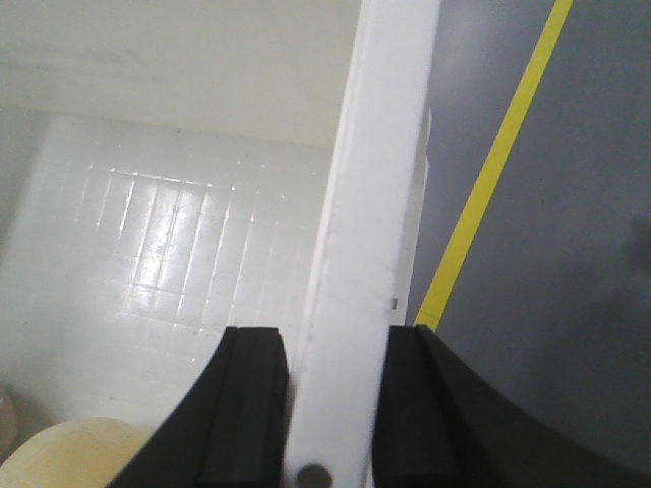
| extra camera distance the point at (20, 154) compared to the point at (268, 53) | 131 millimetres. |
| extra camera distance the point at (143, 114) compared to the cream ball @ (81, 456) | 89 millimetres. |
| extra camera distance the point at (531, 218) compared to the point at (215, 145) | 728 millimetres. |
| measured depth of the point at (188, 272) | 337 millimetres. |
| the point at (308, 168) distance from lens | 336 millimetres. |
